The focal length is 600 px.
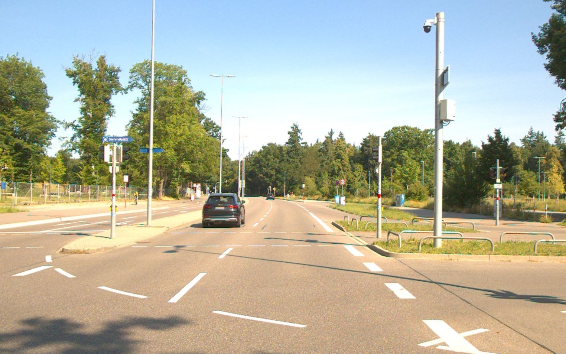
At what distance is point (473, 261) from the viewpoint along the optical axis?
13751 mm

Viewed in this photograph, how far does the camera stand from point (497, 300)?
8.51 meters

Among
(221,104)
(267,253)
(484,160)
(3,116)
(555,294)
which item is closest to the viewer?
(555,294)

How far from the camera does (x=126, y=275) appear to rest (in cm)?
1139

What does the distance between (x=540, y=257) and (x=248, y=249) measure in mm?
7535

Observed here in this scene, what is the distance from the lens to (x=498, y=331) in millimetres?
6563

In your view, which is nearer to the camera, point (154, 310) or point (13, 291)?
point (154, 310)

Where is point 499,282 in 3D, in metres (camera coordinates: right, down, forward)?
(3.81, 1.77, 10.41)

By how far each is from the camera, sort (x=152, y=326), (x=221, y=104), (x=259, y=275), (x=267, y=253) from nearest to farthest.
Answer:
(x=152, y=326) < (x=259, y=275) < (x=267, y=253) < (x=221, y=104)

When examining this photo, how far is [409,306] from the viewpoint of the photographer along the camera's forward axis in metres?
8.07

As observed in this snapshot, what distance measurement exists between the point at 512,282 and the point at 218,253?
7617 millimetres

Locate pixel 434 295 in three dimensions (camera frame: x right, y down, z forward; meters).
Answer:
(2.26, 1.68, 8.86)

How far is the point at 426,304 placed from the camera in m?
8.18

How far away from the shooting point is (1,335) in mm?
6518

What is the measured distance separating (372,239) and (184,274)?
9777 millimetres

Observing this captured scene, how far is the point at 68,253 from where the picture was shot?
52.0 ft

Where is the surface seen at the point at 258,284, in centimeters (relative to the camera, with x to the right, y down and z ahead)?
(-42, 172, 1006)

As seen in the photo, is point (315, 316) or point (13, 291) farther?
point (13, 291)

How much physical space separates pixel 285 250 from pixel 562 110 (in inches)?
1388

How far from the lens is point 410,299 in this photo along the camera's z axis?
8.56 m

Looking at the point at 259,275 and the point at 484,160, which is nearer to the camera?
the point at 259,275

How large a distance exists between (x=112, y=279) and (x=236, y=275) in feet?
7.23

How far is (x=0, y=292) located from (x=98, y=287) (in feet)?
4.74
